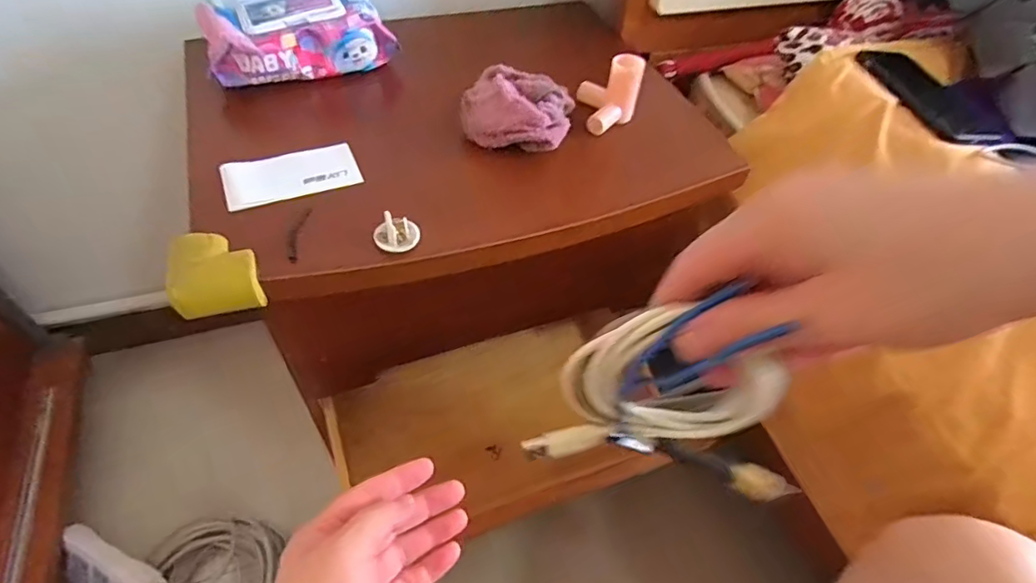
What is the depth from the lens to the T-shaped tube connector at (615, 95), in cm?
51.0
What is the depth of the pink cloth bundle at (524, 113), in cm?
48.8
